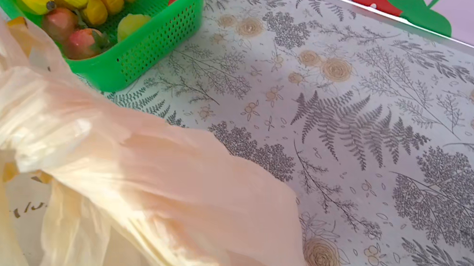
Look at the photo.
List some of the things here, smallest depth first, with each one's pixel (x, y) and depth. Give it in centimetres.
1. green pear: [127, 25]; 44.6 cm
2. red apple: [85, 43]; 44.7 cm
3. red apple: [60, 23]; 47.8 cm

